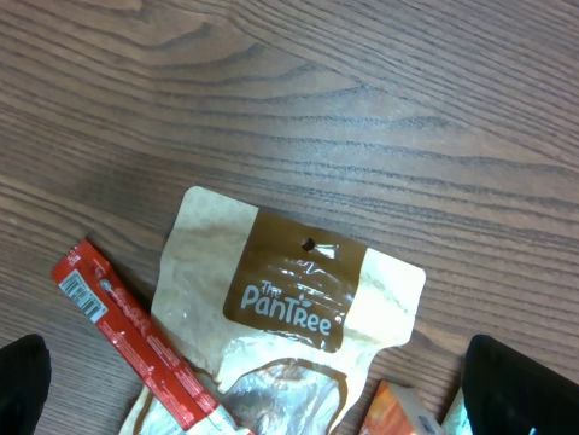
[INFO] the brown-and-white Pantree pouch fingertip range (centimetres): 12.7
